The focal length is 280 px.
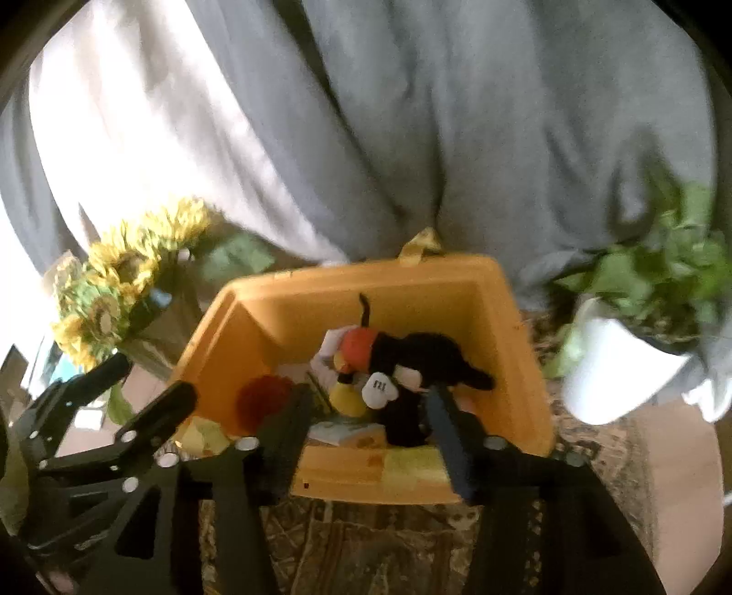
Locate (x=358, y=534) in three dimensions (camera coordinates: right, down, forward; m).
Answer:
(-0.012, 0.212, 0.212)

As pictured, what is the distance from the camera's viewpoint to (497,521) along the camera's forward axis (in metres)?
0.047

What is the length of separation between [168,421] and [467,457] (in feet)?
0.410

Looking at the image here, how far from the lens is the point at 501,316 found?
202 mm

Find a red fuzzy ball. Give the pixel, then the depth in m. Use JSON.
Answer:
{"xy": [263, 401], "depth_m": 0.271}

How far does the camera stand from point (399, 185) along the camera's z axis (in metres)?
0.276

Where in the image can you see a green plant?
(624, 283)

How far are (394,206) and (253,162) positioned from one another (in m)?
0.206

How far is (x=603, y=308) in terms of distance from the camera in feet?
0.539

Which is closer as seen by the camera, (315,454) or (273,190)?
(315,454)

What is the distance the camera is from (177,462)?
0.200 ft

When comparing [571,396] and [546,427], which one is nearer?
[546,427]

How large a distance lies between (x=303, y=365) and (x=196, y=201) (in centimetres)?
25.8

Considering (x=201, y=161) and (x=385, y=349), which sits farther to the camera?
(x=201, y=161)

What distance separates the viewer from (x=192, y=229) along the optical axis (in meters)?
0.249

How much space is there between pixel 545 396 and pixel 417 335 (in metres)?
0.120

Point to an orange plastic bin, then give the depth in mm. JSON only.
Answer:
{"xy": [503, 330], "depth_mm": 193}

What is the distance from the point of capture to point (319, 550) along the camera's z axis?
0.662 ft

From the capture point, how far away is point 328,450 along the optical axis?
146mm

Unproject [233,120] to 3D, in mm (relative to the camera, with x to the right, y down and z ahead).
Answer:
(-184, -260, 278)
